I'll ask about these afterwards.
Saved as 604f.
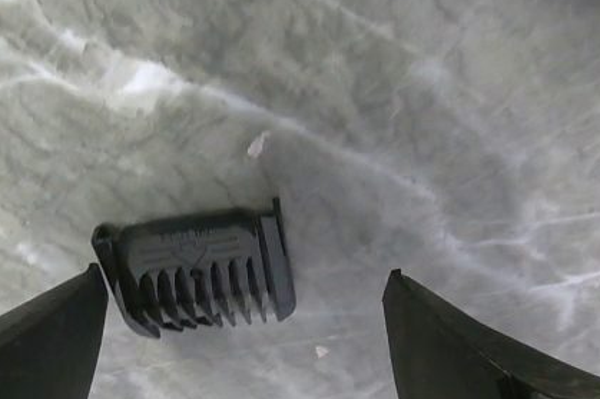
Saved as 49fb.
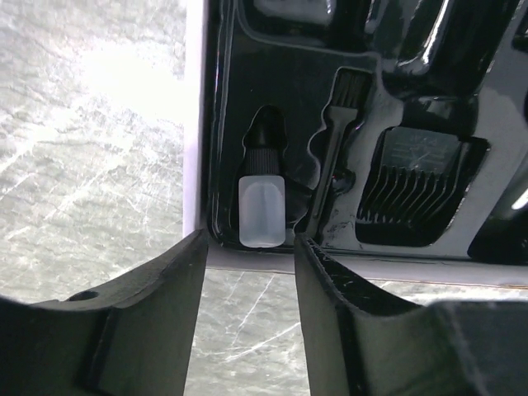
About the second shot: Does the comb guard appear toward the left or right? right
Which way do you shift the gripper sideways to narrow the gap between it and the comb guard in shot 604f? left
